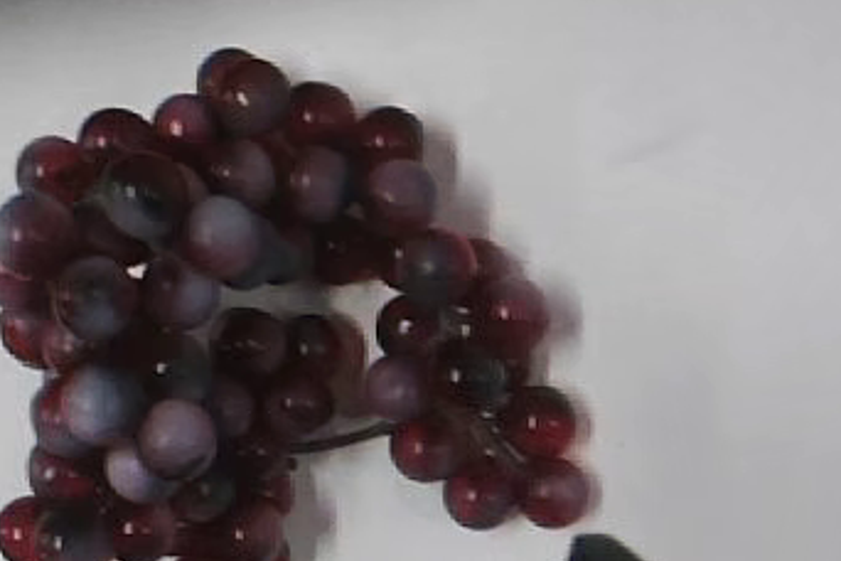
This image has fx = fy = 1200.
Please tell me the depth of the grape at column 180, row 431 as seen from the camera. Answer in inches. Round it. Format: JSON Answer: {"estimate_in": 10}
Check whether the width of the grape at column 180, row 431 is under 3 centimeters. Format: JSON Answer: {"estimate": true}
